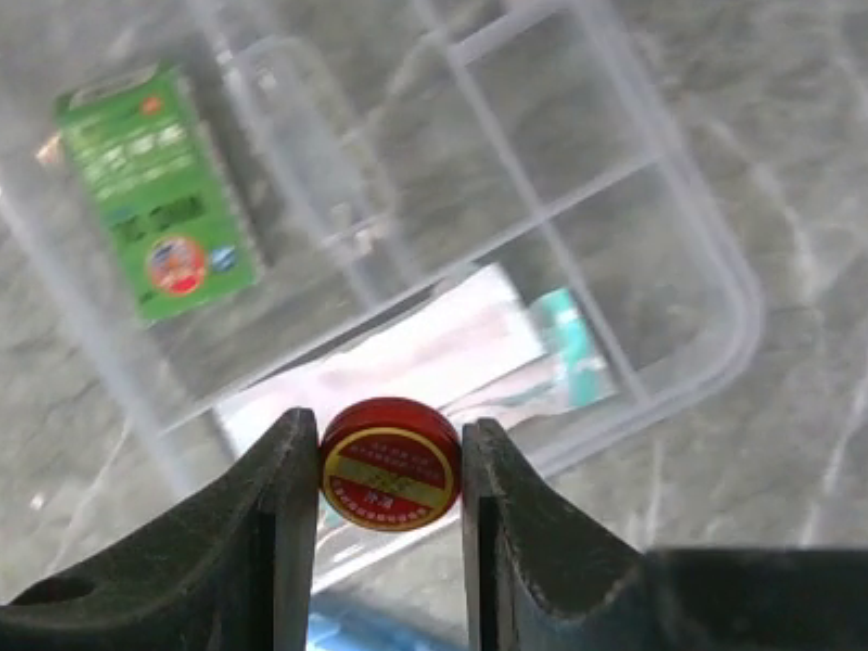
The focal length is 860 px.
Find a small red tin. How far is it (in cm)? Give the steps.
Position in the image: (389, 469)
Edges: (390, 398), (390, 532)
Size in the image = 532 − 398 = 134 px
Actual size ≈ 2.3 cm
Distance = focal length × actual size / size in the image = 860 × 2.3 / 134 = 14.8 cm
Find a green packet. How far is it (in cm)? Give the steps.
Position in the image: (159, 189)
Edges: (110, 81), (205, 303)
Size in the image = √((205 − 110)² + (303 − 81)²) = 241 px
Actual size ≈ 6.2 cm
Distance = focal length × actual size / size in the image = 860 × 6.2 / 241 = 22.1 cm
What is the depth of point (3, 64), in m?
0.237
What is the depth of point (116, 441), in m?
0.253
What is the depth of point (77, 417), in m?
0.253
